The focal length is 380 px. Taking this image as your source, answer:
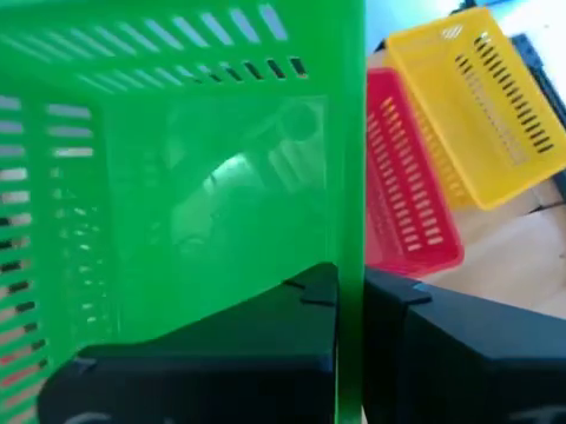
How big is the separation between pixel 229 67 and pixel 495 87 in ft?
0.901

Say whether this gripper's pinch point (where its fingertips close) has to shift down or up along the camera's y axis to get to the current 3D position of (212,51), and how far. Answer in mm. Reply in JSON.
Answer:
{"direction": "up", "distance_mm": 83}

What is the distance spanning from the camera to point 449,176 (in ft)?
0.962

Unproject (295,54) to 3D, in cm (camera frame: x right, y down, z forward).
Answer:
(0.5, -6.1, 14.9)

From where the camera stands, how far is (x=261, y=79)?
16.8 cm

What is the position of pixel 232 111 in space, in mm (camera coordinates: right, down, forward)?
(-24, -48, 184)

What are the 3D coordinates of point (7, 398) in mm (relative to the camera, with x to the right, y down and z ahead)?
(-111, 76, 156)

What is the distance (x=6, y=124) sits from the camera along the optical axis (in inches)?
6.35

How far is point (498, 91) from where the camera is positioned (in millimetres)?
330

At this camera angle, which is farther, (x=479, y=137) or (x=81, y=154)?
(x=479, y=137)

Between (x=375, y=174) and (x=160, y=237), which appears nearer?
(x=160, y=237)

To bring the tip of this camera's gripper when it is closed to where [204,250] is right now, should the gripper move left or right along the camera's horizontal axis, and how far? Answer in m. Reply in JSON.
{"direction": "left", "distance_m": 0.053}

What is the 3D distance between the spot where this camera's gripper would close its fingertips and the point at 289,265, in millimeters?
72

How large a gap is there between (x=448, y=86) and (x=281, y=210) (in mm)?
263

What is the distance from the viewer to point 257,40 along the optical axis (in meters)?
0.142

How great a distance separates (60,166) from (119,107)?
0.041 meters

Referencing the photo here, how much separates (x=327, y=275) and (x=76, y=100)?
16.7 cm

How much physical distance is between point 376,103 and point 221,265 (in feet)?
0.646

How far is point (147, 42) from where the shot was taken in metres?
0.148

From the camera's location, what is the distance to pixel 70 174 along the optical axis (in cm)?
18.5

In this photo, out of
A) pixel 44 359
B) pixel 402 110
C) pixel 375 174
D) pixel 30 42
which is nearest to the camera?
pixel 30 42

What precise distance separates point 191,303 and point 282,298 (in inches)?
5.40

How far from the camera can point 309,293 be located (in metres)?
0.069

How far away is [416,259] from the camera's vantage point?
0.960 ft

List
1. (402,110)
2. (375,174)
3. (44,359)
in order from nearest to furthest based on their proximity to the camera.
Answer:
(44,359)
(402,110)
(375,174)

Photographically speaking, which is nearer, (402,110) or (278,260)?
(278,260)

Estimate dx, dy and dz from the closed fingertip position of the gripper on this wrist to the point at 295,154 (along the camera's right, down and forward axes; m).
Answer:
(-0.009, -0.047, 0.069)
